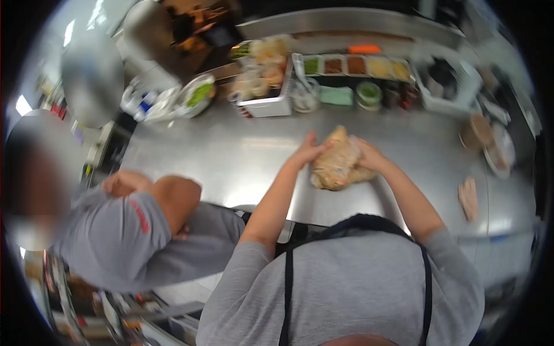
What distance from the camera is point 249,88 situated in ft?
1.760

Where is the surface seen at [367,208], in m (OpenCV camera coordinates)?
(0.257, 0.094, 0.451)

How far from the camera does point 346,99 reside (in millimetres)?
568

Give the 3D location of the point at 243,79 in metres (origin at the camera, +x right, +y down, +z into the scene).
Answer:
(-0.126, -0.369, 0.601)

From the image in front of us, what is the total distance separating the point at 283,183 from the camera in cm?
36.7

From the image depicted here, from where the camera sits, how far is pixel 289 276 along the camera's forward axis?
19.1 centimetres

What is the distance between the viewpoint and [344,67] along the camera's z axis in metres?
0.526

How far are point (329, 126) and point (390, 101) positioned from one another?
0.261 metres

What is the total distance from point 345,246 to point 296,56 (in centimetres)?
59.5

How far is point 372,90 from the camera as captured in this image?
19.35 inches

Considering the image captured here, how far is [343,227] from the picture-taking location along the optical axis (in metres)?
0.348

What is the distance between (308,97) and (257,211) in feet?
1.466

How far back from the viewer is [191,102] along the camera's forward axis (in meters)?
0.897

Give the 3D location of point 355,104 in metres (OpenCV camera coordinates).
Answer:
(0.285, -0.255, 0.557)

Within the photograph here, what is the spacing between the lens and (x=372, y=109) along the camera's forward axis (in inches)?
20.96
